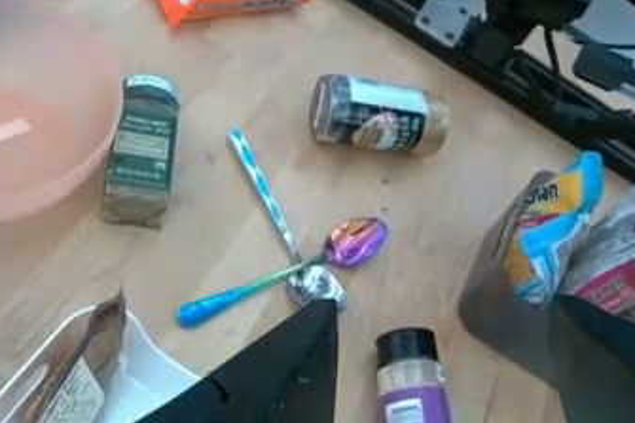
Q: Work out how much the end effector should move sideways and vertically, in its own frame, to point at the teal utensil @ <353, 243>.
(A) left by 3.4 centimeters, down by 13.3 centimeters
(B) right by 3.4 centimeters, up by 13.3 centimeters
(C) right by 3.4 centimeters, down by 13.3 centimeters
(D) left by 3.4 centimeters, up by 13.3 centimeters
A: A
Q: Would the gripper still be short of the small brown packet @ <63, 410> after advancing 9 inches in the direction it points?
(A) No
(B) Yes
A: A
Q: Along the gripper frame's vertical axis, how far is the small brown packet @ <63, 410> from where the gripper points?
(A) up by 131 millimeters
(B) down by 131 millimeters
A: B
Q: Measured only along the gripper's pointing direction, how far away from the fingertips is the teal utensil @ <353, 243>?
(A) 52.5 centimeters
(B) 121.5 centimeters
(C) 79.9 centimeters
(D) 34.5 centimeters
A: D
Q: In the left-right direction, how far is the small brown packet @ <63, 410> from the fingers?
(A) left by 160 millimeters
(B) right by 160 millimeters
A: A
